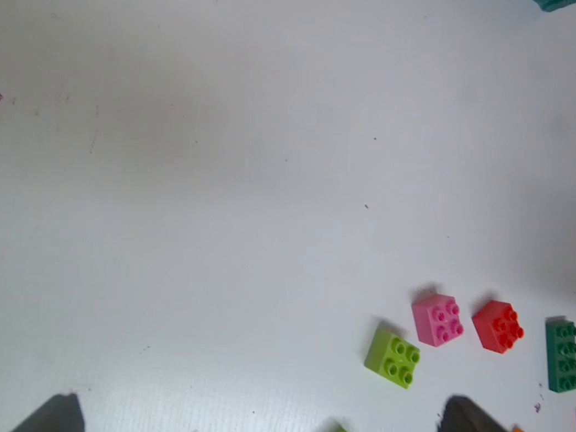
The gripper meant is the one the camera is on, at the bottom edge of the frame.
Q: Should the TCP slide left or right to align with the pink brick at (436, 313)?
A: right
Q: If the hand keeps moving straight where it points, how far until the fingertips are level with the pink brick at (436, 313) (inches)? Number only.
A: 6.7
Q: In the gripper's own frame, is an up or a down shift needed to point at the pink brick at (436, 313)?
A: down
